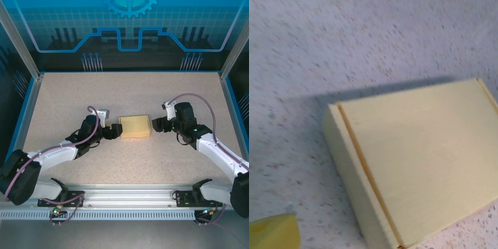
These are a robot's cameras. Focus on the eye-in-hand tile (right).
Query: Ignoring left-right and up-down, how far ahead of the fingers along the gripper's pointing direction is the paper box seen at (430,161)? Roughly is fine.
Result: Around 0.10 metres.
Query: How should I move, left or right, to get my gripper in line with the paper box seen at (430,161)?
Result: Right.
